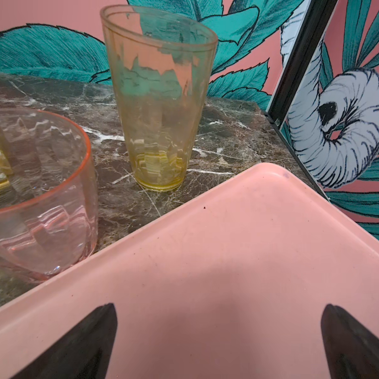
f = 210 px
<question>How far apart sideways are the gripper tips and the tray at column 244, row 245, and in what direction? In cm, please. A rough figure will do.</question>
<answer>3 cm to the right</answer>
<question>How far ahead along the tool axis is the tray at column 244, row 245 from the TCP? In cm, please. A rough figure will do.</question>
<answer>roughly 11 cm</answer>
